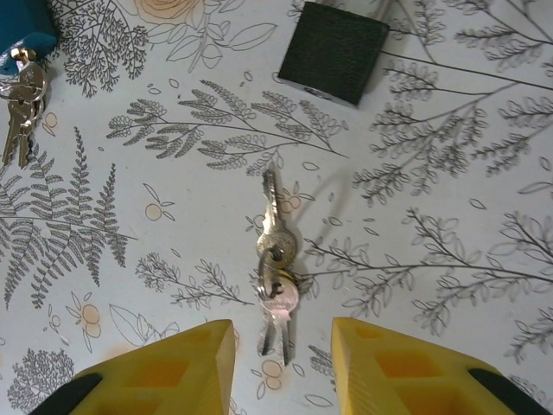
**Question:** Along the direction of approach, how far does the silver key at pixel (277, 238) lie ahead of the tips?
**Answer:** Roughly 5.1 centimetres

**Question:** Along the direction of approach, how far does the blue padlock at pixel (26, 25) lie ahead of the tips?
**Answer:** Roughly 10.1 centimetres

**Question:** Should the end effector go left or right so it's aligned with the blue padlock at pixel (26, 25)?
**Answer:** Left

